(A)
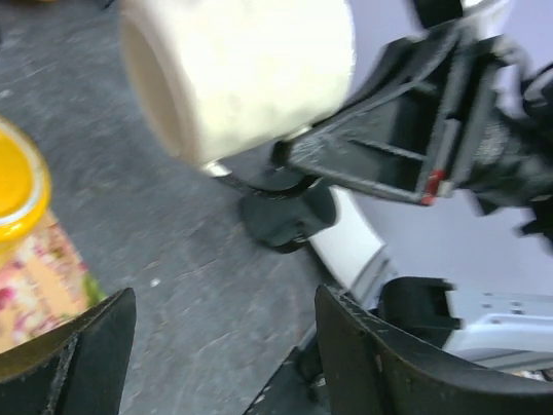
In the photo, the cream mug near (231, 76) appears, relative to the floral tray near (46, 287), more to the right.
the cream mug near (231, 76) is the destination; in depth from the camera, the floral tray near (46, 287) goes closer
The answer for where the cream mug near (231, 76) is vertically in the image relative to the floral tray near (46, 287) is up.
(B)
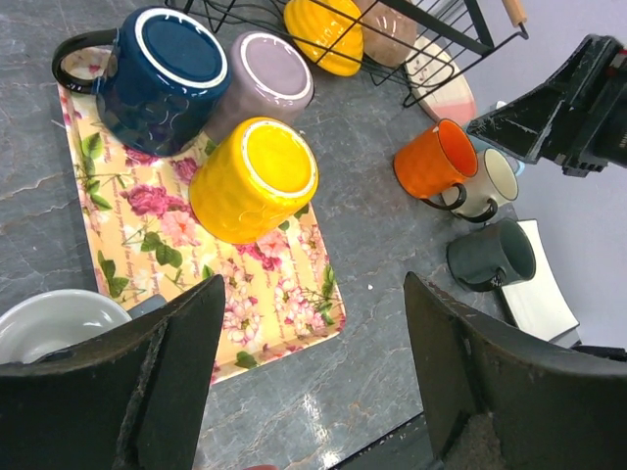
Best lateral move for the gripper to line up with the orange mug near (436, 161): right.
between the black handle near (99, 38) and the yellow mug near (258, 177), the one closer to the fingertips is the yellow mug.
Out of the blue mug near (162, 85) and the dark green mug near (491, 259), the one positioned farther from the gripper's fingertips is the dark green mug.
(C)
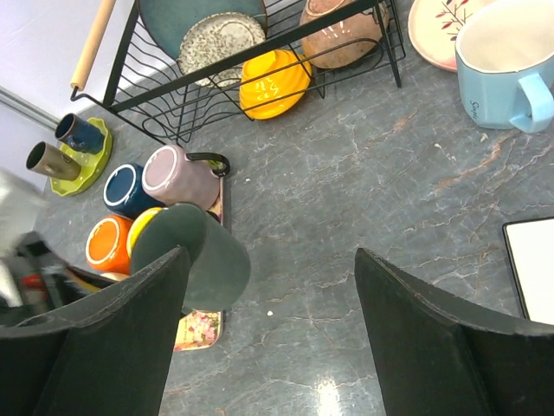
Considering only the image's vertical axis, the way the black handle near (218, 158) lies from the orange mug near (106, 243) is up.
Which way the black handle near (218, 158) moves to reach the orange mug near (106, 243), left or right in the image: left.
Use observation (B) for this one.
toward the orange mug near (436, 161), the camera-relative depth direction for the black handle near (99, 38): farther
